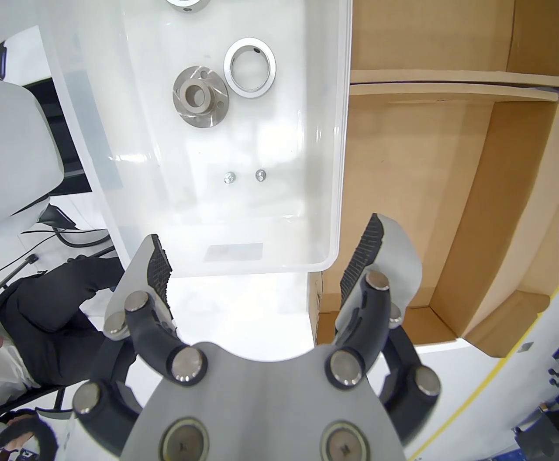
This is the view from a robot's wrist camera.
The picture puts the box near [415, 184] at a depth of 9.8 inches.
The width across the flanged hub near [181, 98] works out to 2.2 inches.
